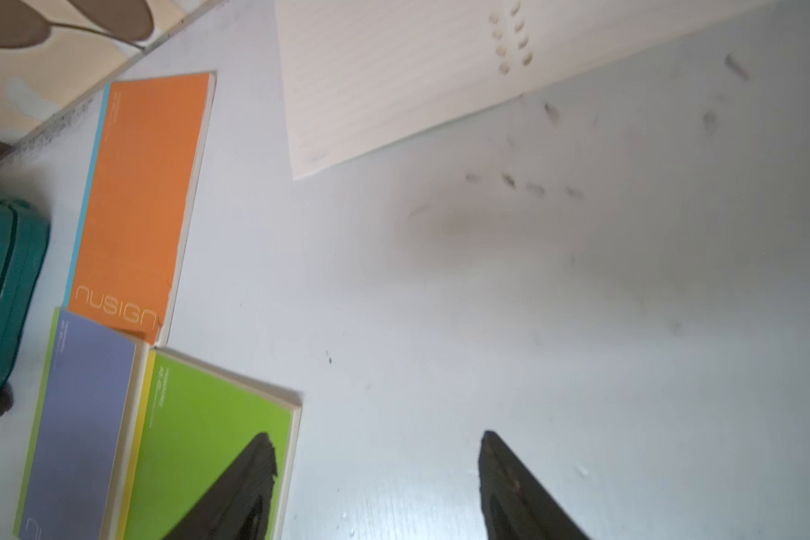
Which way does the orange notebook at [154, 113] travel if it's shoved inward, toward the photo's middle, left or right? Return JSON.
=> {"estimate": "right"}
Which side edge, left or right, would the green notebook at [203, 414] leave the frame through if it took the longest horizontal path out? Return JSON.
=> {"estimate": "right"}
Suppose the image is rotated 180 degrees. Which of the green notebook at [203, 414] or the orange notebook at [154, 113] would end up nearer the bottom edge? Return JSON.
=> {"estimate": "the orange notebook"}
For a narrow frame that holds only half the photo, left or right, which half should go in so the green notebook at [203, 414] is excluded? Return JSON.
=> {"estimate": "right"}
